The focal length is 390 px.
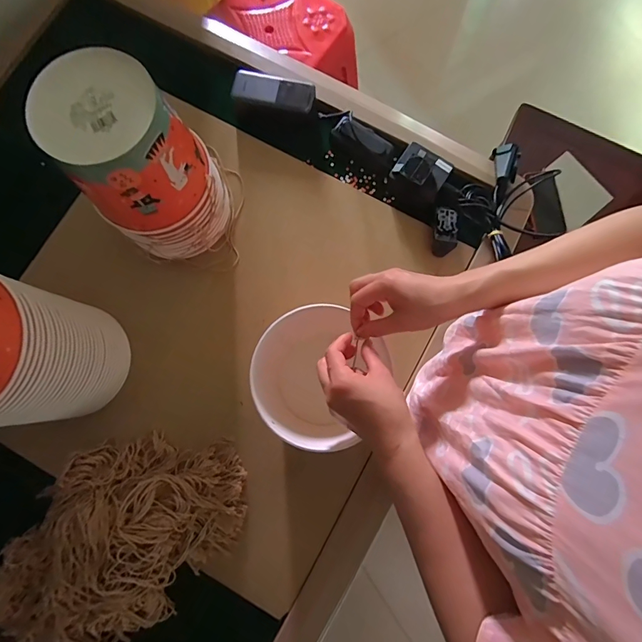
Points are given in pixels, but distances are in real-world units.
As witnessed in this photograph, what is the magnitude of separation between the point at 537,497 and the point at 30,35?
1056mm

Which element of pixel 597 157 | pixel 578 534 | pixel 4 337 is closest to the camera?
pixel 578 534

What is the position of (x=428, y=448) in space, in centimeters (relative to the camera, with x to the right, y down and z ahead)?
(11.1, 13.1, 40.1)

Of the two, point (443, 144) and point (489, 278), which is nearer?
point (489, 278)

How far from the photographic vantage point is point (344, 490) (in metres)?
0.552

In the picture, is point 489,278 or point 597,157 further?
point 597,157

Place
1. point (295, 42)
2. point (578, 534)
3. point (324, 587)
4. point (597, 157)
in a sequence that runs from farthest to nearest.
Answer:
point (597, 157), point (295, 42), point (324, 587), point (578, 534)

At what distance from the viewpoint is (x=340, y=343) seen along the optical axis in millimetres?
411

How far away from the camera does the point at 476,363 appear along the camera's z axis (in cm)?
39.3

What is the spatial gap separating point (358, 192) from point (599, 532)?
0.526 metres

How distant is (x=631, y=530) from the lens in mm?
198

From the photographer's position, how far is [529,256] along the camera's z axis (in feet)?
1.267

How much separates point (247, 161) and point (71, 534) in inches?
22.26

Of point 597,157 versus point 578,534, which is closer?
point 578,534

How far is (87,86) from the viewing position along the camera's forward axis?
40.4cm

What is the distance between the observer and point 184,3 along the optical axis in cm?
99.4

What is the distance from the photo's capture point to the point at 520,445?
0.906 feet

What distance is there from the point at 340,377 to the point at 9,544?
49.3 cm

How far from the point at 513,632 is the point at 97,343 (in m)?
0.507

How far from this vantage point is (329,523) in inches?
21.31

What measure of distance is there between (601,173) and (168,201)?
1.047 meters

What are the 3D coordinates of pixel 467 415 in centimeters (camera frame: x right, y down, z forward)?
(13.5, 8.8, 35.9)

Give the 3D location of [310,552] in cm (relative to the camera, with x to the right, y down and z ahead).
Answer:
(-1.5, 31.9, 53.7)
